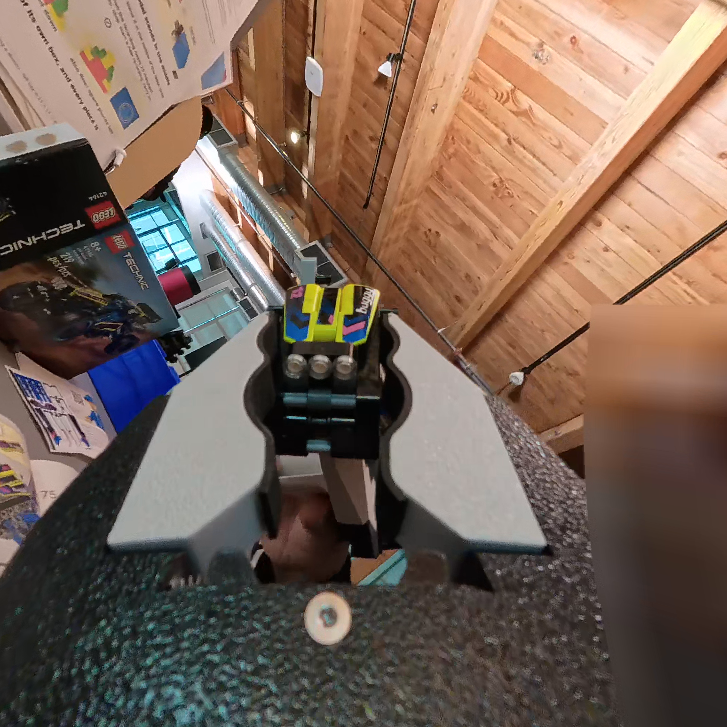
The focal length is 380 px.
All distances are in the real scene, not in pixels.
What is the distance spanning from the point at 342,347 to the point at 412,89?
12.360 feet

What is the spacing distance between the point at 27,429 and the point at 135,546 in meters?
0.309

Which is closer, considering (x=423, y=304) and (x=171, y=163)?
(x=171, y=163)

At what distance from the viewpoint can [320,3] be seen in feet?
9.491

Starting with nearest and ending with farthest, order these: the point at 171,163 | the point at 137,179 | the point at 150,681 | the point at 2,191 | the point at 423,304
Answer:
the point at 150,681, the point at 2,191, the point at 137,179, the point at 171,163, the point at 423,304

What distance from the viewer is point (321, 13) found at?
9.679 ft

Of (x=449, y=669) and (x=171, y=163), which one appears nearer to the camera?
(x=449, y=669)

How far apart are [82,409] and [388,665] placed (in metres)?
0.467

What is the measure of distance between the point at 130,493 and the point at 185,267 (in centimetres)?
68.5

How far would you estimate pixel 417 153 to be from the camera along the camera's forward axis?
9.997ft

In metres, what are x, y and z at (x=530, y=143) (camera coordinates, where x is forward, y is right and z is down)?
(2.618, 1.098, -1.479)

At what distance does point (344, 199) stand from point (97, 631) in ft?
16.605

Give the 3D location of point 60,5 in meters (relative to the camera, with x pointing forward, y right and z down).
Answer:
(0.265, -0.233, -0.275)

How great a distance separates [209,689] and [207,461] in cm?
3.9

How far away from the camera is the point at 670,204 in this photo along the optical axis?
2262 millimetres

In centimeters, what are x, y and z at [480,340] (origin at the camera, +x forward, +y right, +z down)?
(402.1, 118.0, -24.6)

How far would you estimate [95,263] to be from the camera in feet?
0.996

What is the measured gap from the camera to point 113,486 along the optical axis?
6.8 cm

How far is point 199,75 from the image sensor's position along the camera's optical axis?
0.419 m

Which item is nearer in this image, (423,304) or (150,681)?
(150,681)

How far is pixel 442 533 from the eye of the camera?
67mm

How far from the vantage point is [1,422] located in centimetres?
20.0

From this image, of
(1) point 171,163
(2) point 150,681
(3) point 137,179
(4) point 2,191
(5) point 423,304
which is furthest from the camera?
(5) point 423,304
